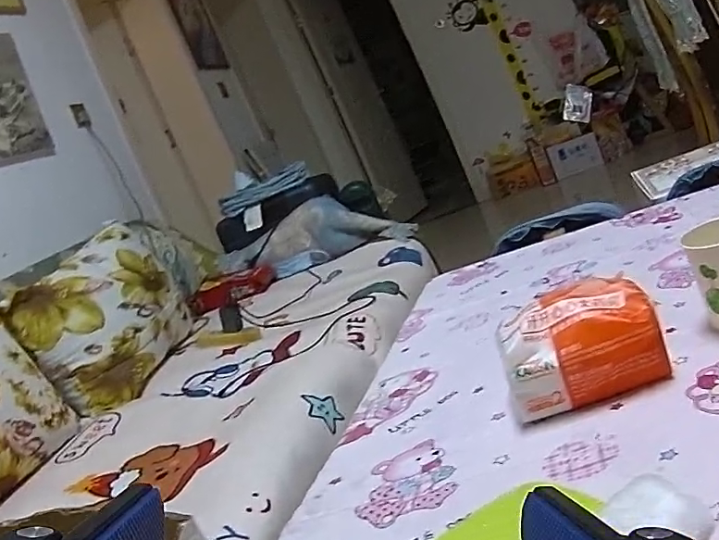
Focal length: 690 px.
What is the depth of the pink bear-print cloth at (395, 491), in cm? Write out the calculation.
True span ≈ 6.2 cm
Endpoints: (356, 514), (445, 464)
Span in pixels = √((445 − 356)² + (514 − 464)²) = 102 px
Distance from the camera = focal length × true span ÷ span in pixels = 690 × 6.2 ÷ 102 = 41.9 cm
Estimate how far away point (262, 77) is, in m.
3.288
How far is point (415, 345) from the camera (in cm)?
64.9
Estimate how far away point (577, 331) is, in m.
0.389
